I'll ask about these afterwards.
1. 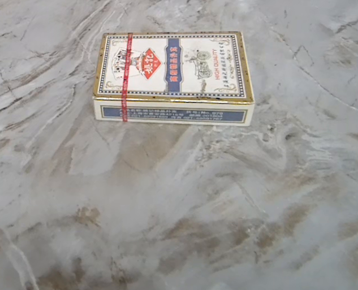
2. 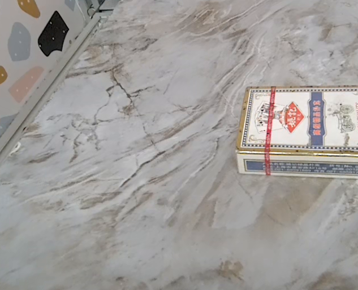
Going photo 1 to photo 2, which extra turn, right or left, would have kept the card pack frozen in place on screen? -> right
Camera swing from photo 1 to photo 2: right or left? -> left
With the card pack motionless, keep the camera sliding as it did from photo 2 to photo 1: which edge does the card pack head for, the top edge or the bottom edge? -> the top edge
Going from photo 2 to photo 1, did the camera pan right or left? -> right
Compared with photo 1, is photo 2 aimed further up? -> yes
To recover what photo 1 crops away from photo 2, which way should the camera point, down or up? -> up
